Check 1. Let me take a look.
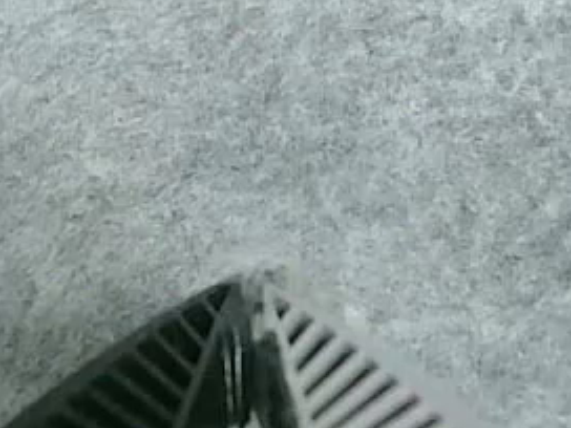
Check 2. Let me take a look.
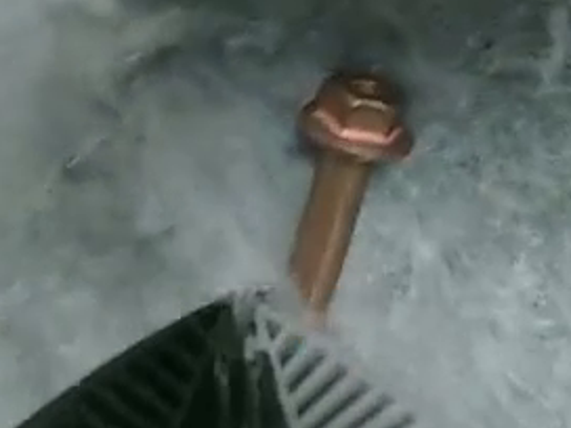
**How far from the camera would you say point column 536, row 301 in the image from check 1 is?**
7.5 inches

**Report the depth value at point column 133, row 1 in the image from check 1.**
10.4 inches

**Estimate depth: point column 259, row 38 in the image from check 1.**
9.7 inches

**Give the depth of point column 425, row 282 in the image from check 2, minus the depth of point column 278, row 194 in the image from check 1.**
-1.4 inches

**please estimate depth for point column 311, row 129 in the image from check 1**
8.9 inches

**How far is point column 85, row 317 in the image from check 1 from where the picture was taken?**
8.6 inches

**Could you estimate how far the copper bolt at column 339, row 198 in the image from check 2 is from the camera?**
6.9 inches

